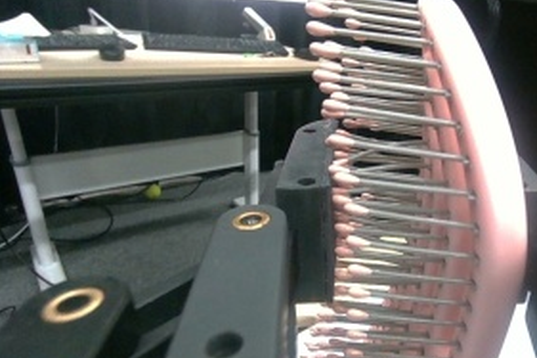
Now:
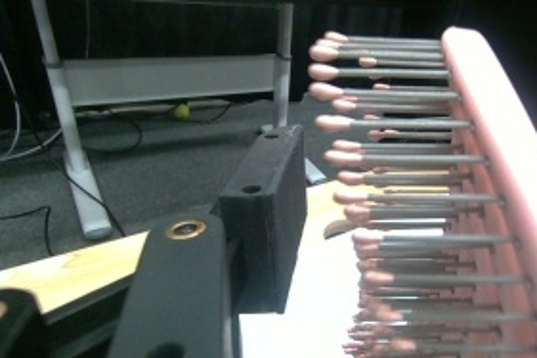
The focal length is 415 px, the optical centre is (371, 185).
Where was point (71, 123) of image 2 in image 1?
[38, 217]
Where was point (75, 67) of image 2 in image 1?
[43, 162]
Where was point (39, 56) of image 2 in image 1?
[6, 156]
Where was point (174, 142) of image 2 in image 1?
[147, 223]
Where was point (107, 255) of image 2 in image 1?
out of view
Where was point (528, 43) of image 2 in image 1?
hidden
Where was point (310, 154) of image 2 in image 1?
hidden
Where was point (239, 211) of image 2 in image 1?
on the gripper
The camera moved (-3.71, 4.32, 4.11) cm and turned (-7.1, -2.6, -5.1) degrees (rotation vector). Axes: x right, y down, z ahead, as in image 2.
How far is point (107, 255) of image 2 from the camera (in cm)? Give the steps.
Match in image 1: out of view, so can't triangulate
Estimated depth ~ 33.0 cm
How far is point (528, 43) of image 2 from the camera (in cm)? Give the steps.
Match in image 1: hidden, so can't triangulate
Estimated depth ~ 122.5 cm
